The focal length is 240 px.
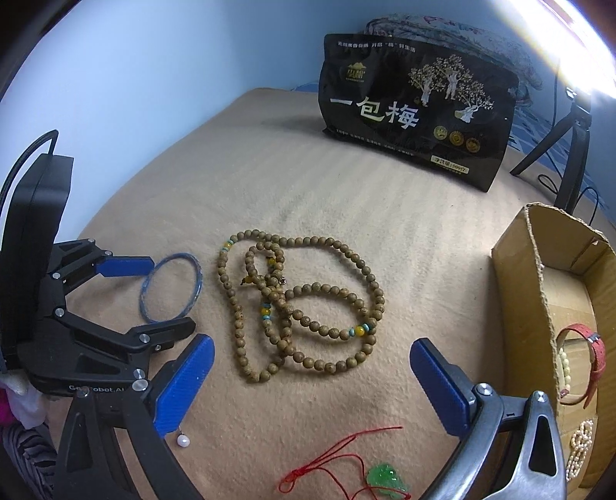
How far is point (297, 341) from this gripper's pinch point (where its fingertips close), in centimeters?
2.1

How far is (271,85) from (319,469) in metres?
0.71

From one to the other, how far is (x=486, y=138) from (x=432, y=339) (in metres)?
0.21

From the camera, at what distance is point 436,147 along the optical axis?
8.37 inches

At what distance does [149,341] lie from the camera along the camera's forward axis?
0.12 metres

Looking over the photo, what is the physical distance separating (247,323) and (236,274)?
4.2 centimetres

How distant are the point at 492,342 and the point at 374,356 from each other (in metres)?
0.09

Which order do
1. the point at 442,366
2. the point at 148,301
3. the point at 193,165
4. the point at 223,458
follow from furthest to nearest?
the point at 193,165 > the point at 148,301 > the point at 223,458 > the point at 442,366

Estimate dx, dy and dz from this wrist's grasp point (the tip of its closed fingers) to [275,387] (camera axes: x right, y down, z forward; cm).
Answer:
(-2.2, 3.7, 0.1)

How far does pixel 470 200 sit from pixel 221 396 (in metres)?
0.28

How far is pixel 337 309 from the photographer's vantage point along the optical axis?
15.5 cm

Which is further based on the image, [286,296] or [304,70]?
[304,70]

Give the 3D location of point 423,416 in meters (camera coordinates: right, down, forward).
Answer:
(0.068, 0.089, 0.109)

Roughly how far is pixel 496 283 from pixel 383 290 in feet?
0.33

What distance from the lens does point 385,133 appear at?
0.783ft

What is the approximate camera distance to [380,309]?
5.68 inches

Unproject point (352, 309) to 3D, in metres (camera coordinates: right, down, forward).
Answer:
(0.028, 0.028, 0.153)

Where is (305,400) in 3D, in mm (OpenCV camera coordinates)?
(-3, 78, 124)

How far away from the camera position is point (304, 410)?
121mm

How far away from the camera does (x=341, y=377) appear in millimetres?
130

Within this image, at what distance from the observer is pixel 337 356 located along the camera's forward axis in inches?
5.41

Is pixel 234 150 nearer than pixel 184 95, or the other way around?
pixel 234 150

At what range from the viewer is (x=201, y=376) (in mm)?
90

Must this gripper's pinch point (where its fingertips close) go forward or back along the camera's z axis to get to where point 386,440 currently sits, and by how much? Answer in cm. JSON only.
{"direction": "back", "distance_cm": 2.5}

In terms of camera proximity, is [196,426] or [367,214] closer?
[196,426]

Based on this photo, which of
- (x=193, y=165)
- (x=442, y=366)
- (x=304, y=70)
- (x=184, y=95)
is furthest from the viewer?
(x=304, y=70)

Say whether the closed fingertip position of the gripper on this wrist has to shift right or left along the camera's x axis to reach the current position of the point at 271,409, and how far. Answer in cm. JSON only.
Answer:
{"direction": "left", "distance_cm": 2.4}
